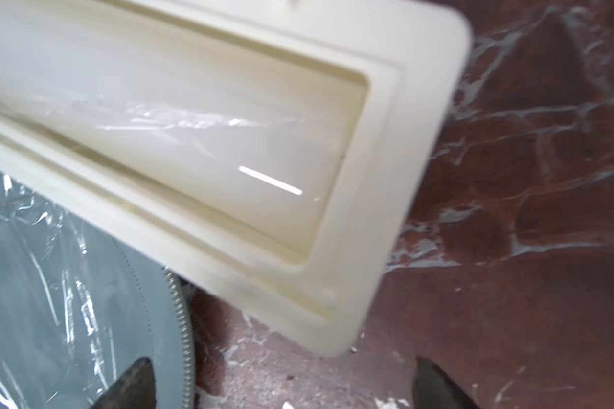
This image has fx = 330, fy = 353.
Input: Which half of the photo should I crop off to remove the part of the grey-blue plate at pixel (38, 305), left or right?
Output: left
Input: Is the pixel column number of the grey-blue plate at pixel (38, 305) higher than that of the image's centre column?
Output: no
